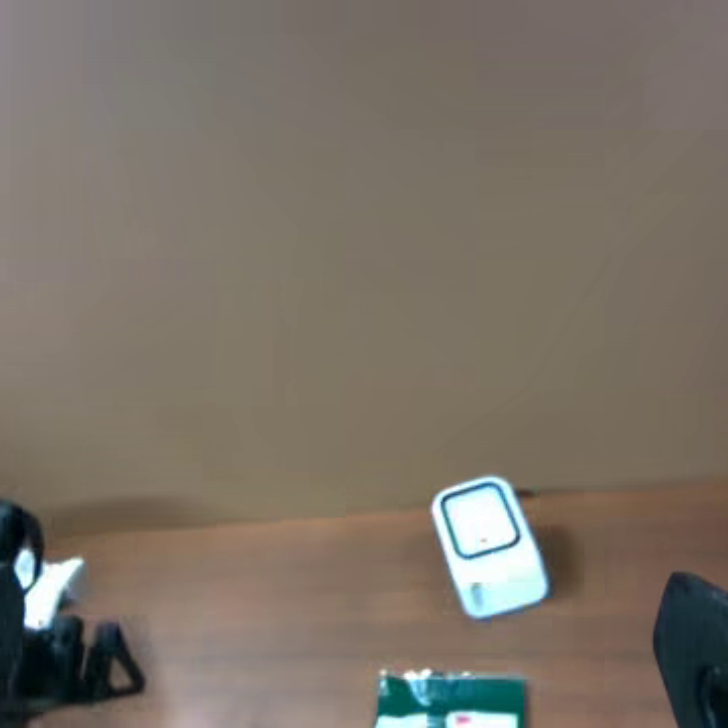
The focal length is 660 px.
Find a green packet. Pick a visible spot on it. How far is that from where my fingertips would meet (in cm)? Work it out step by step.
Where the fingertips would meet: pixel (337, 603), depth ≈ 9.5 cm
Green packet: pixel (429, 698), depth ≈ 61.4 cm
Ahead = object depth − fingertip depth = 61.4 − 9.5 = 51.9 cm
Right of the fingertips ≈ 8.5 cm
Down from the fingertips ≈ 28.2 cm
Distance = √(ahead² + right² + down²) = √(51.9² + 8.5² + 28.2²) = 59.7 cm
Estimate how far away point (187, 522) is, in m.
0.993
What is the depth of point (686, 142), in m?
0.569
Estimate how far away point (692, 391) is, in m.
0.697
